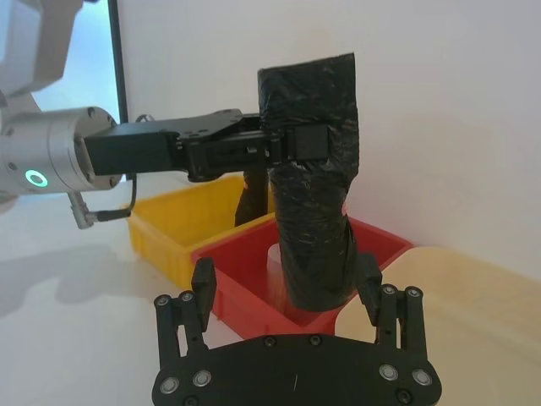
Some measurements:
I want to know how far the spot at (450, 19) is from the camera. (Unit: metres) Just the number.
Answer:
0.352
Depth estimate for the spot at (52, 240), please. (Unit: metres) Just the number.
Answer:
0.524
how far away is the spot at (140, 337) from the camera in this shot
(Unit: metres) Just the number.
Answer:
0.365
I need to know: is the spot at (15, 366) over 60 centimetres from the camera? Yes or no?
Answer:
No.
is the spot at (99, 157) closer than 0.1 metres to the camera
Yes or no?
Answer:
No.
